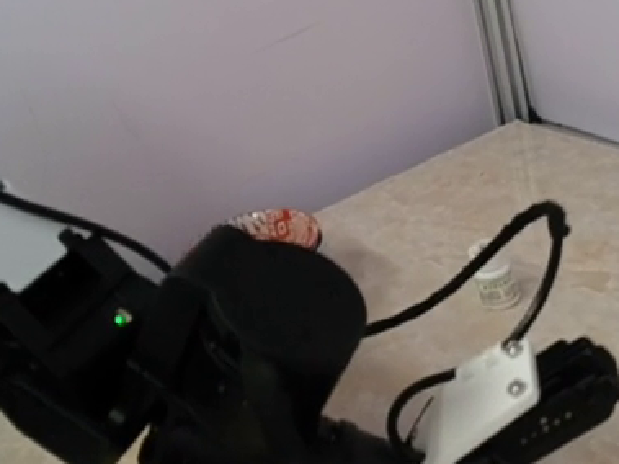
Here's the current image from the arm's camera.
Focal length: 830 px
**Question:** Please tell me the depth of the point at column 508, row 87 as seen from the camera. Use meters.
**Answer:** Roughly 0.996 meters

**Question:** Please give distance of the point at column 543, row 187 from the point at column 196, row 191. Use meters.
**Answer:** Roughly 0.356 meters

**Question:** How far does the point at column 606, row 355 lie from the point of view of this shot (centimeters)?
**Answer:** Roughly 30.3 centimeters

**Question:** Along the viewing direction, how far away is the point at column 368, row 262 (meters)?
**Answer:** Roughly 0.754 meters

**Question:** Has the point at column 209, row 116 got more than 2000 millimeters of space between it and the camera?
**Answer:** No

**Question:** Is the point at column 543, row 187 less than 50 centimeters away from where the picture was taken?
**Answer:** No

